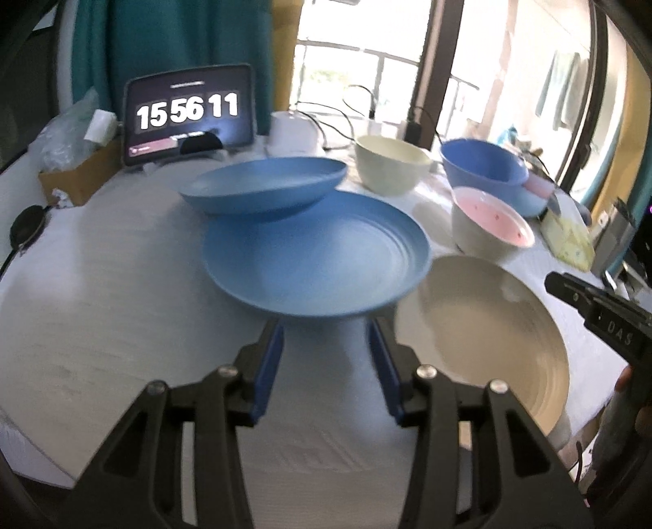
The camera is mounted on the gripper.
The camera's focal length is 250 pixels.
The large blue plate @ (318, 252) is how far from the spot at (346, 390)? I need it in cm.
12.2
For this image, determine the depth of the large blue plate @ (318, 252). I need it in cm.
22.5
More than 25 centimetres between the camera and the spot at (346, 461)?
No.
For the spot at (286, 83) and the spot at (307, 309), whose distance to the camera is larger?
spot at (286, 83)
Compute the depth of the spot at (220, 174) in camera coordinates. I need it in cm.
30.3
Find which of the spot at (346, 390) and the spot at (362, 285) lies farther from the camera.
spot at (362, 285)
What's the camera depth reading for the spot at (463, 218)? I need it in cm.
23.4
